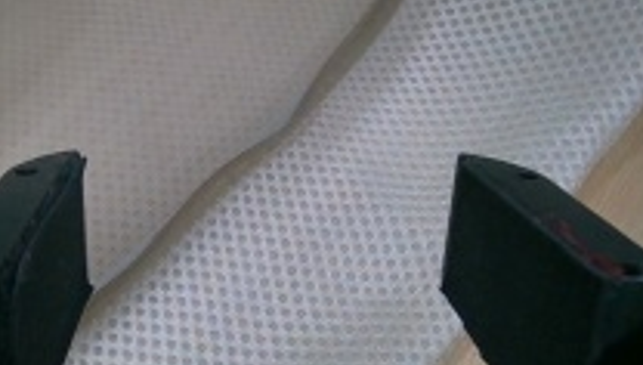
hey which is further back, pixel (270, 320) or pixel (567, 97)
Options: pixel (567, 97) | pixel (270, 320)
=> pixel (567, 97)
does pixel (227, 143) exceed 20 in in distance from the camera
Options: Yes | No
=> No
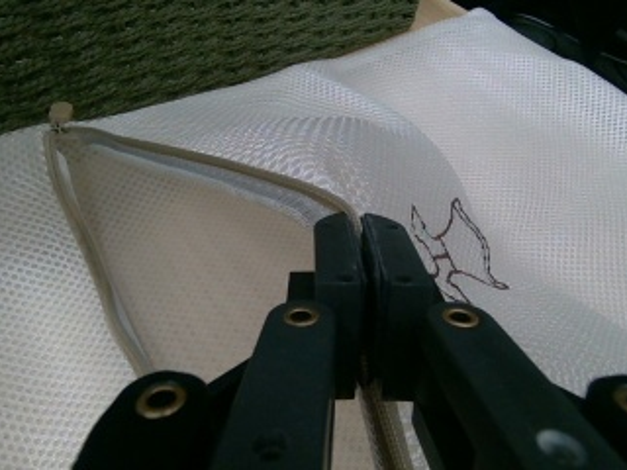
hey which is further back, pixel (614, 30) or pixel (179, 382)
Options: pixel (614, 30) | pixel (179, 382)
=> pixel (614, 30)
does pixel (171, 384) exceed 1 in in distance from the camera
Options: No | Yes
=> Yes
